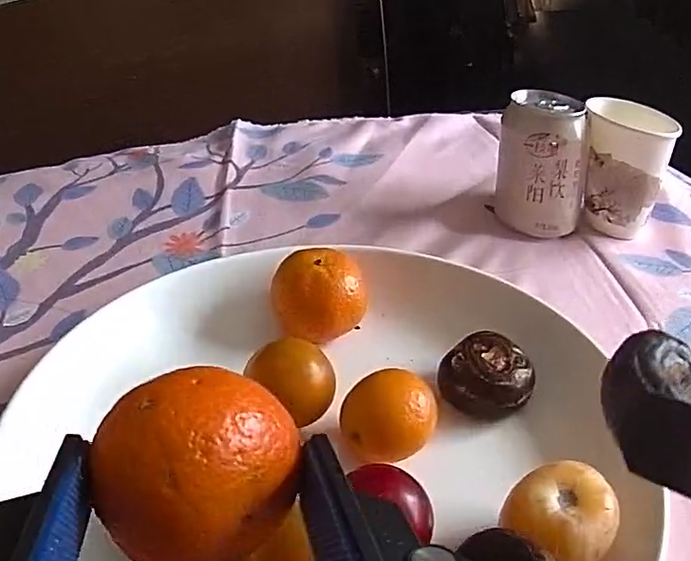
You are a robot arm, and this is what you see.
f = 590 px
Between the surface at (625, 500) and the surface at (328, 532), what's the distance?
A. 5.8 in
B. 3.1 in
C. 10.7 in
A
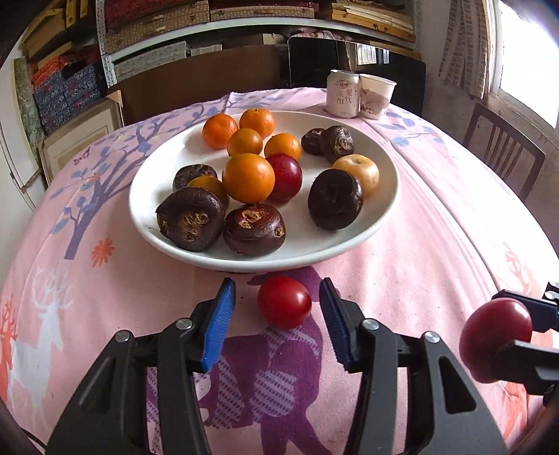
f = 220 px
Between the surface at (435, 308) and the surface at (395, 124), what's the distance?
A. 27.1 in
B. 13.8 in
B
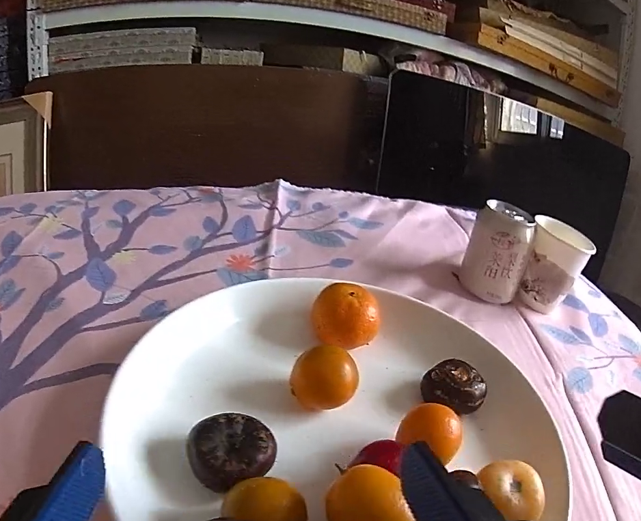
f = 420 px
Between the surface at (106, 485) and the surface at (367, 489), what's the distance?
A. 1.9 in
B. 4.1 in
B
